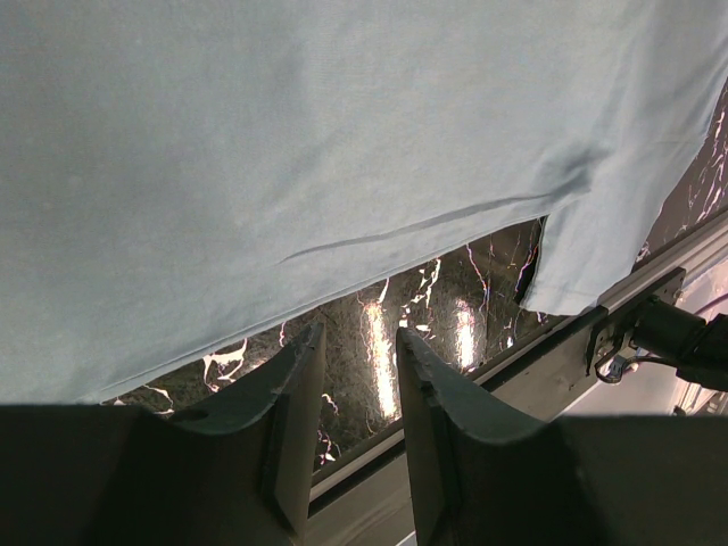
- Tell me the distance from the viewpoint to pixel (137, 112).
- It's 170 mm away.
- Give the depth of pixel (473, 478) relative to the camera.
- Roughly 60 mm.
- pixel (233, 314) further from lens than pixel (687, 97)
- No
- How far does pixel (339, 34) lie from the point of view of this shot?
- It's roughly 203 mm from the lens.
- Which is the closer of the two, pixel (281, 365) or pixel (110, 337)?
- Closer: pixel (281, 365)
